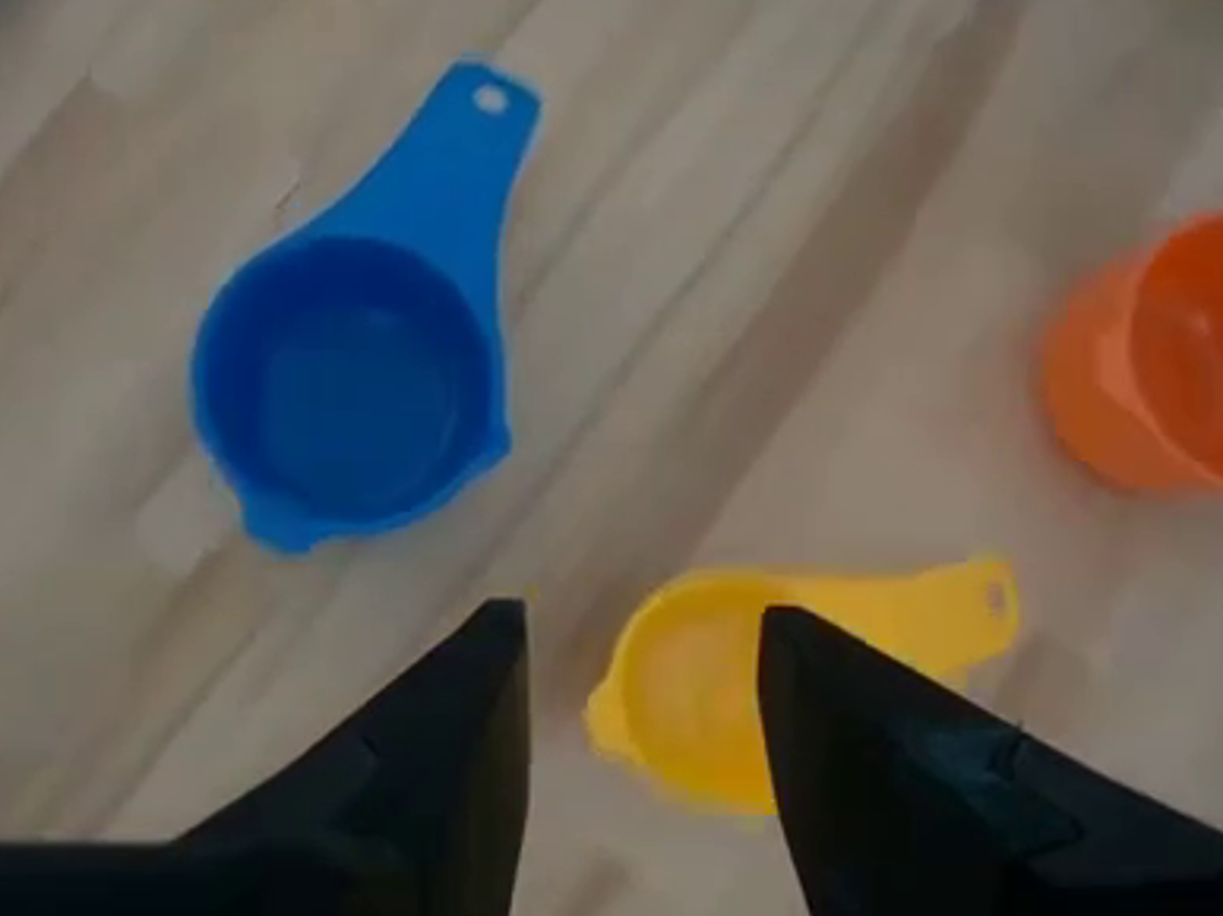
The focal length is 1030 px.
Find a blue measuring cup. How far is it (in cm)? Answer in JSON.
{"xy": [349, 361], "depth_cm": 31.0}
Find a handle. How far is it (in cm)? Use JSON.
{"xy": [425, 203], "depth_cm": 27.3}
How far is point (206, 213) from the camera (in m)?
0.309
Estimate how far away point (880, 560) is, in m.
0.330
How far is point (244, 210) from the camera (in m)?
0.311
